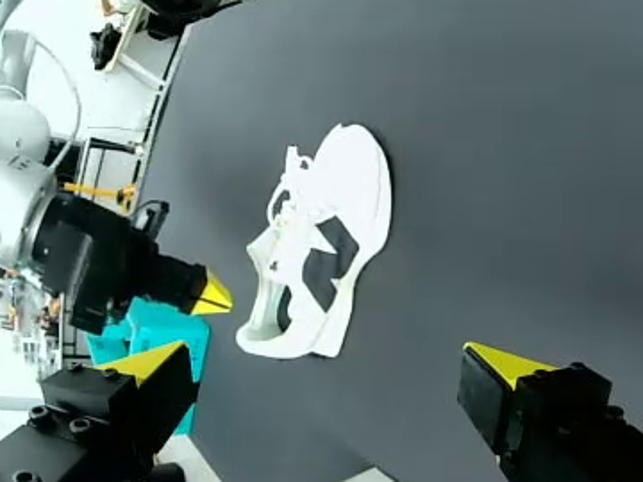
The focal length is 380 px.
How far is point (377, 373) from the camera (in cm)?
40.6
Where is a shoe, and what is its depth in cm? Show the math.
Location: (317, 238)
Endpoints: (268, 357), (365, 127)
Size in the image = √((365 - 268)² + (357 - 127)²) = 250 px
Real size ≈ 29.9 cm
Distance = focal length × real size / size in the image = 380 × 29.9 / 250 = 45.4 cm
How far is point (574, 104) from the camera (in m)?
0.30
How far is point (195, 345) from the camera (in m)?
0.65
